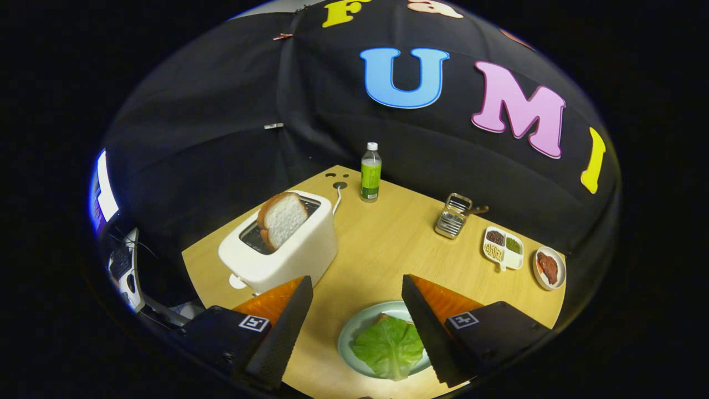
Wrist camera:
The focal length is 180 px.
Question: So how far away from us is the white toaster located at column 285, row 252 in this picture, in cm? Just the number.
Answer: 22.9

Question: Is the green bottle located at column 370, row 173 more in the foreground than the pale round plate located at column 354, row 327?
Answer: No.

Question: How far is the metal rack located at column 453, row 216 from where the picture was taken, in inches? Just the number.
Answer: 18.0

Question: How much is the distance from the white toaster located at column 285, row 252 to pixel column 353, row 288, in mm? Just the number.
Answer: 187

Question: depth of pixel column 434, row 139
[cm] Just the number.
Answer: 56.7

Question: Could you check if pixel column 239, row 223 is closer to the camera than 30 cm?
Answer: No.

